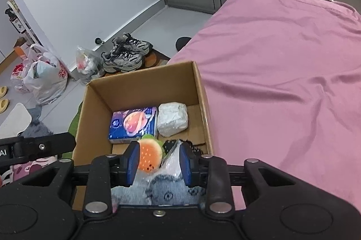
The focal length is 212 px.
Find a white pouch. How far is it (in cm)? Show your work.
Pixel: (172, 119)
Opposite edges: (172, 102), (172, 135)
Apparent span = 135 - 102 = 33 px
True span ≈ 4.8 cm
Depth = focal length * true span / apparent span = 212 * 4.8 / 33 = 30.8 cm
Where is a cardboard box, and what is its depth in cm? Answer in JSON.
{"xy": [142, 85], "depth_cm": 29.9}
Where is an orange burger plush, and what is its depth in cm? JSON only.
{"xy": [150, 157], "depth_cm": 26.7}
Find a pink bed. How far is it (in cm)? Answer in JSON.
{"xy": [295, 68], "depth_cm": 31.5}
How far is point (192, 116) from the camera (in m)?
0.316
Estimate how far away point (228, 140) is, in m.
0.285
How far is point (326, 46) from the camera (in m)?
0.317
